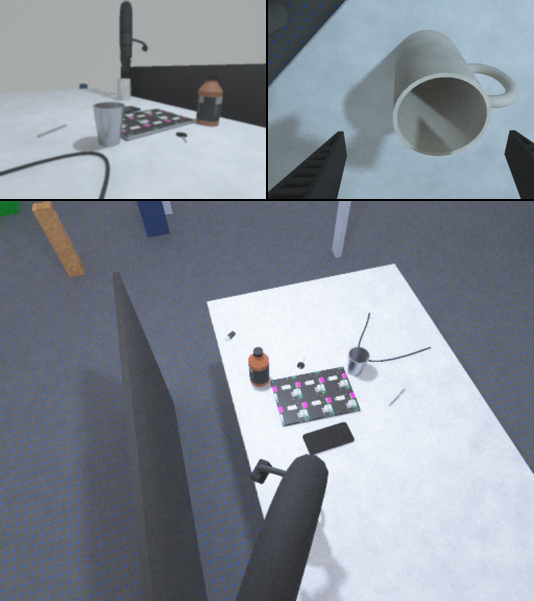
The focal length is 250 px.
(1) Please compute the straight-line distance between pixel [313, 30] and the mug near [444, 100].
A: 523 millimetres B: 357 millimetres C: 243 millimetres D: 768 millimetres
Solution: D
(2) Is pixel [470, 183] less than 500 millimetres away from where the picture was taken?
A: No B: Yes
Solution: B
(3) Find the depth of the mug near [444, 100].
A: 410 millimetres B: 250 millimetres C: 671 millimetres
Solution: B
(4) Nearer to camera: pixel [497, 88], or pixel [495, 97]?
A: pixel [497, 88] B: pixel [495, 97]
Solution: B
